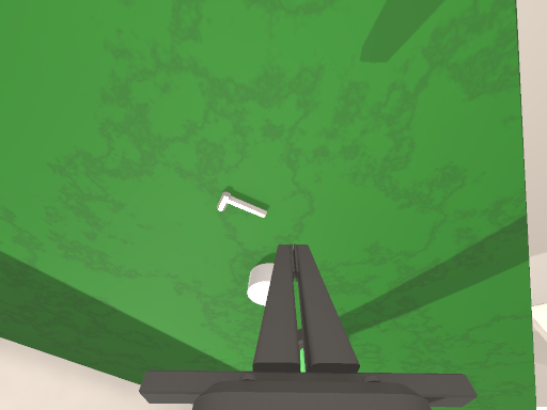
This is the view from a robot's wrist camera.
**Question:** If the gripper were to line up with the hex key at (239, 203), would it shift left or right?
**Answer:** left

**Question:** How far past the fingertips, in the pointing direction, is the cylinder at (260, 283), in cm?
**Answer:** about 6.8 centimeters

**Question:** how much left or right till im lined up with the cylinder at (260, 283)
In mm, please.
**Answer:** 26 millimeters to the left

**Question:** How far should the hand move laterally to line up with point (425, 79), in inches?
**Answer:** 3.5 inches to the right

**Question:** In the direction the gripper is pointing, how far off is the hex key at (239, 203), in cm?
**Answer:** about 8.3 centimeters

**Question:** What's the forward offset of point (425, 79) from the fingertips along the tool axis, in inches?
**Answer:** about 3.2 inches

